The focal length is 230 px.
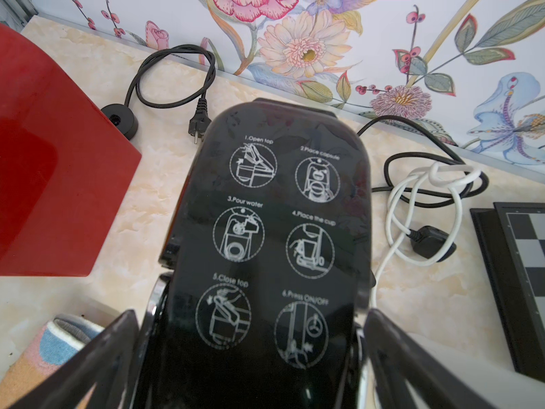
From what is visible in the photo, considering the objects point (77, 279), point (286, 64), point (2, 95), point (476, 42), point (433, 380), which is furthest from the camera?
point (286, 64)

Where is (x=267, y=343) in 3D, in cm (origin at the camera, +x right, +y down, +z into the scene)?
(-0.2, 4.7, 8.5)

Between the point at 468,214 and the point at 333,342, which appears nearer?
the point at 333,342

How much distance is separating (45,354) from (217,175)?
0.978ft

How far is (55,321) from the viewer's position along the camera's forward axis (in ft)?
0.787

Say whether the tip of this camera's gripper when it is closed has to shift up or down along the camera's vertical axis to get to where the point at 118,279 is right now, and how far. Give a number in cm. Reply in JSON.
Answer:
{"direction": "down", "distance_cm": 4.7}

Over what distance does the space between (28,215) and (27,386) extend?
0.567 ft

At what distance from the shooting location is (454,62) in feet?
1.100

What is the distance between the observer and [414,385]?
0.252 ft

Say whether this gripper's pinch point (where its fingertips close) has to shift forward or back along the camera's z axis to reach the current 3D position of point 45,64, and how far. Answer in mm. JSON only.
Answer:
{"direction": "forward", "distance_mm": 75}

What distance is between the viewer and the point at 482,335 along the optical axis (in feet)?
1.192

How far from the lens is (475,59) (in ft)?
1.072

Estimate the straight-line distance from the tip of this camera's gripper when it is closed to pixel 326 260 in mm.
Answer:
40

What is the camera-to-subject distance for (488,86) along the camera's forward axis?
1.163ft

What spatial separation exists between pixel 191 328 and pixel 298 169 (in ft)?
0.246

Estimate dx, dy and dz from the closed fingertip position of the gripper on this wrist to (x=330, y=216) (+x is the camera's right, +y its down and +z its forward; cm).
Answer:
(3.4, -4.3, 0.8)

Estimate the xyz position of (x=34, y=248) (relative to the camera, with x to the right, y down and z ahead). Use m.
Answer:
(-0.236, 0.041, 0.205)

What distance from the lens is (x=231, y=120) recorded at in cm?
11.3

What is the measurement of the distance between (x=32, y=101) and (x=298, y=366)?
0.265 m

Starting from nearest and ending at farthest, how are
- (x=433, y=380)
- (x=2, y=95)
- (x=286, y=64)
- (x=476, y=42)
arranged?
1. (x=433, y=380)
2. (x=2, y=95)
3. (x=476, y=42)
4. (x=286, y=64)

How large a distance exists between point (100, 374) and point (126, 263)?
10.89 inches

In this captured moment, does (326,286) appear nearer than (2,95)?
Yes

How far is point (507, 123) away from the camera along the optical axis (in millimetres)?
405

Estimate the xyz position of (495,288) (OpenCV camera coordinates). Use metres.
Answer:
(0.334, 0.117, 0.385)

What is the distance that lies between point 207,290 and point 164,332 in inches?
0.80

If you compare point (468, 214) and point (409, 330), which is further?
point (468, 214)

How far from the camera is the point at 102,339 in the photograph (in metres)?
0.071
